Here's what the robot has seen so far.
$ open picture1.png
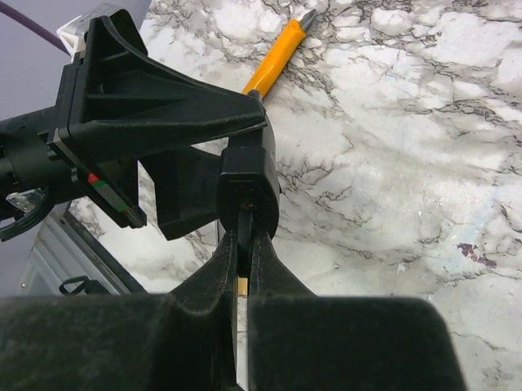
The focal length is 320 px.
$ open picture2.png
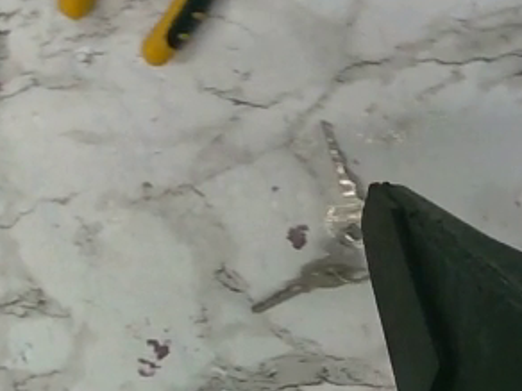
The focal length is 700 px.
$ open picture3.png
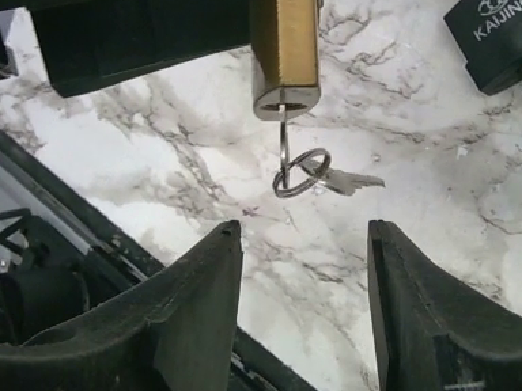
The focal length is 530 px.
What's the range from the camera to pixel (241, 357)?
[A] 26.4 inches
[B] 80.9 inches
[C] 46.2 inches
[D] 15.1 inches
[D]
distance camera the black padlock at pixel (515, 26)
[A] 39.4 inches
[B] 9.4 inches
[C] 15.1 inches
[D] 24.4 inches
[B]
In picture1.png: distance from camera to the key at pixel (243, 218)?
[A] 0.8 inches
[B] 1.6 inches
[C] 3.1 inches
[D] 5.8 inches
[D]
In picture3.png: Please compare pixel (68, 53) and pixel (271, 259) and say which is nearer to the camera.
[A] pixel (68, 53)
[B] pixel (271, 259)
[A]
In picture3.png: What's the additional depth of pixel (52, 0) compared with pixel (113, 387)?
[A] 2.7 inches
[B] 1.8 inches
[B]
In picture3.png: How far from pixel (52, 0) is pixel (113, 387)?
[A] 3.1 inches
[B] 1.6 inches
[A]
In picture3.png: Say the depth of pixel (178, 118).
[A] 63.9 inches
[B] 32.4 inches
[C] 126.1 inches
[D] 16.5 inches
[D]
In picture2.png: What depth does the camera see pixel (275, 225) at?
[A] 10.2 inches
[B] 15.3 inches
[A]
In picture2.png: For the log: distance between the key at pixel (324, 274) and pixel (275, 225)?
1.0 inches
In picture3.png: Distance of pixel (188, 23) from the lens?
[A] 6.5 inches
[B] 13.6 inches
[A]
